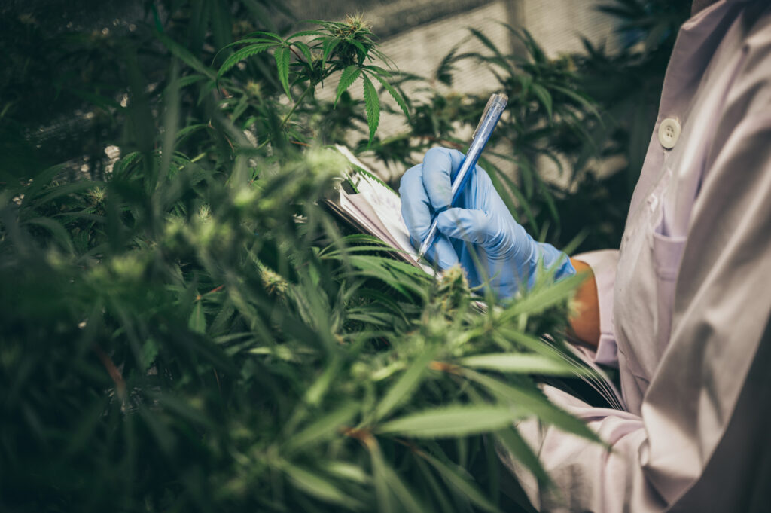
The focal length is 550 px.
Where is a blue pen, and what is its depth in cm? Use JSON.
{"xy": [470, 157], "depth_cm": 38.5}
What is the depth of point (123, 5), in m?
0.474
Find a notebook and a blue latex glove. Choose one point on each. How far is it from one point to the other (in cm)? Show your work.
Notebook: pixel (392, 230), depth ≈ 36.0 cm
Blue latex glove: pixel (473, 226), depth ≈ 37.5 cm
Offset in the image plane ≈ 5.5 cm
Depth offset = 37.5 - 36.0 = 1.5 cm
Total distance = sqrt(offset in the image plane^2 + depth offset^2) = sqrt(5.5^2 + 1.5^2) = 5.7 cm
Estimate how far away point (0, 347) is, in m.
0.201
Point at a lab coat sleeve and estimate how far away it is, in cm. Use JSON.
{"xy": [605, 300], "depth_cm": 43.9}
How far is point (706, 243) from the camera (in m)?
0.289
